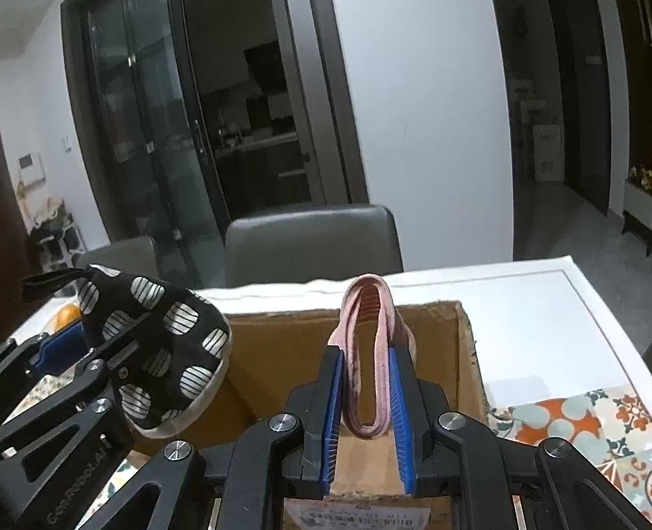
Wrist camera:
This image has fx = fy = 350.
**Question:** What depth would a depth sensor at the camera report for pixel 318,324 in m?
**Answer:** The depth is 0.27 metres.

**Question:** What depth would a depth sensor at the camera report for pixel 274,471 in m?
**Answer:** The depth is 0.06 metres.

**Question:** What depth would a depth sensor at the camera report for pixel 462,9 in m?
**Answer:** The depth is 0.92 metres.

